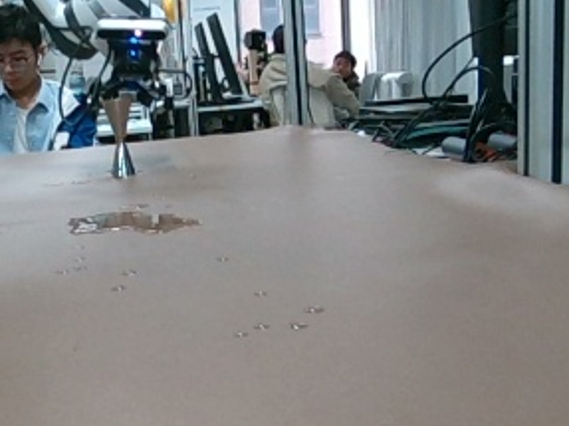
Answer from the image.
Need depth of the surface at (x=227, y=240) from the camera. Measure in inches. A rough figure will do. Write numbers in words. twenty-six inches
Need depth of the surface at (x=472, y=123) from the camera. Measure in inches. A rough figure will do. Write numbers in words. forty-two inches
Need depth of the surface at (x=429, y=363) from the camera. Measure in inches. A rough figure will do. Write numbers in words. fourteen inches
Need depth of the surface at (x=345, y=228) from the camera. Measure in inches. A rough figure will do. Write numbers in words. twenty-six inches
